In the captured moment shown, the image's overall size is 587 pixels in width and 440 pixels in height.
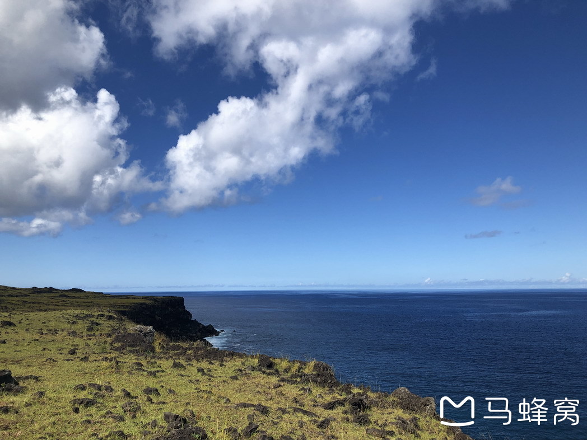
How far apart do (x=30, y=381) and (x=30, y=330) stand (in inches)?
1194

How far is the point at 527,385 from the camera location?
49312 mm

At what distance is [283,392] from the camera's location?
24.7m

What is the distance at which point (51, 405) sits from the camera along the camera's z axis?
17.0m

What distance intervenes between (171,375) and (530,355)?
74851mm

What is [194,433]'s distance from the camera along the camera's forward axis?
567 inches

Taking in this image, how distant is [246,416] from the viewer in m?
18.2

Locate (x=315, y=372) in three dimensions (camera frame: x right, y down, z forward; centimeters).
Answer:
(198, 1404, 3036)

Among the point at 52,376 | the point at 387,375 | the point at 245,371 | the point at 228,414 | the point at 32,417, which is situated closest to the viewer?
the point at 32,417

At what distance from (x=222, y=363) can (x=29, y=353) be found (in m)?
17.9

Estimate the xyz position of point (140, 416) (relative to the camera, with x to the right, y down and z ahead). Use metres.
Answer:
(-7.84, 10.04, 16.89)

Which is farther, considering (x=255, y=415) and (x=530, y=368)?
(x=530, y=368)

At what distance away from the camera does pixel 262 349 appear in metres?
77.1

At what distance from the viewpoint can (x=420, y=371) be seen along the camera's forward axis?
56.4 meters

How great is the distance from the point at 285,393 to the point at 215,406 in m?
6.35

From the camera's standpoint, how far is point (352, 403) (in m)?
22.0

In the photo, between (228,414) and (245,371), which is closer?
(228,414)

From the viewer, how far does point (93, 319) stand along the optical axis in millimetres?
58844

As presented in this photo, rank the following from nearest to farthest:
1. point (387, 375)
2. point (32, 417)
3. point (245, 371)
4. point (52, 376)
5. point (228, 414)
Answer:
point (32, 417), point (228, 414), point (52, 376), point (245, 371), point (387, 375)

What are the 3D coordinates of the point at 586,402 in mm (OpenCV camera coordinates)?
(37926, 23699, 42781)

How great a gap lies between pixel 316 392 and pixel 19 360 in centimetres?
2500

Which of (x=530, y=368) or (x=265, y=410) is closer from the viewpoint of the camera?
(x=265, y=410)

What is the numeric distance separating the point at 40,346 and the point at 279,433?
31.4 metres
